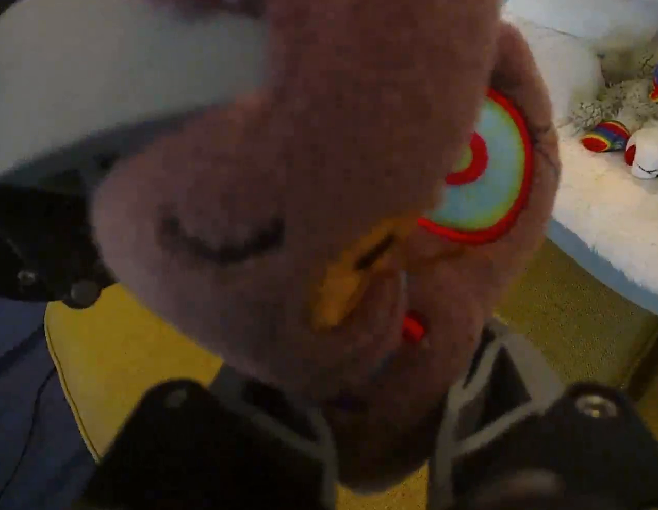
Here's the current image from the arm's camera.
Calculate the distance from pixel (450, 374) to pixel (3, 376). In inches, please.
68.2

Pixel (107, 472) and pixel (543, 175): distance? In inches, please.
3.6

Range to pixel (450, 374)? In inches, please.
3.6

